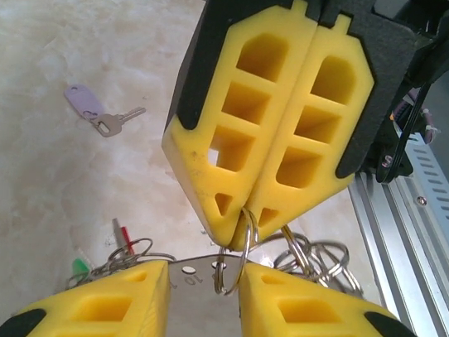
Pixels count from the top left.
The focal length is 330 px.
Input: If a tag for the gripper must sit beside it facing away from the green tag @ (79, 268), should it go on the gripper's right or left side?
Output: right
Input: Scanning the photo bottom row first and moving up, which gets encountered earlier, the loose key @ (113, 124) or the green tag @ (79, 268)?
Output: the green tag
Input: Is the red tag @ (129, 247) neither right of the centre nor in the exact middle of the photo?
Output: yes
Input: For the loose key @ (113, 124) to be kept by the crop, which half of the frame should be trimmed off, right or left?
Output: right
